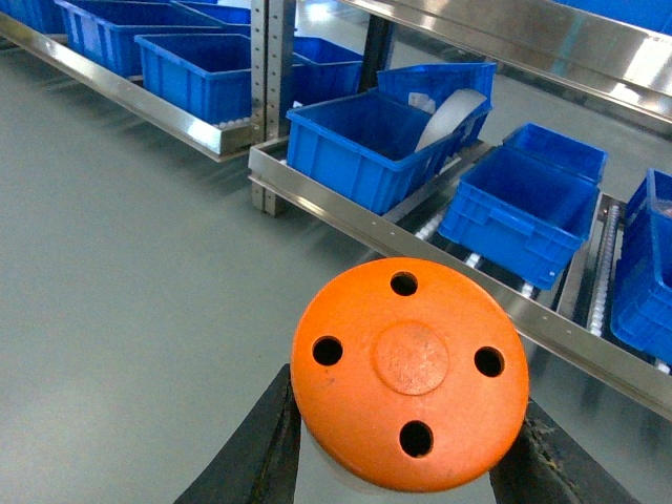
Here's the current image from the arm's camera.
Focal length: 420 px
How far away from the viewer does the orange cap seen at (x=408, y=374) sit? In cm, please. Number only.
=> 7.1
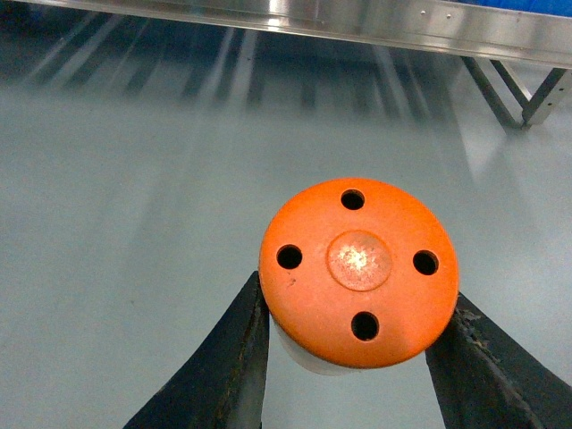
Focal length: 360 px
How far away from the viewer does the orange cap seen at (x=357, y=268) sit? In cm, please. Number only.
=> 7.4
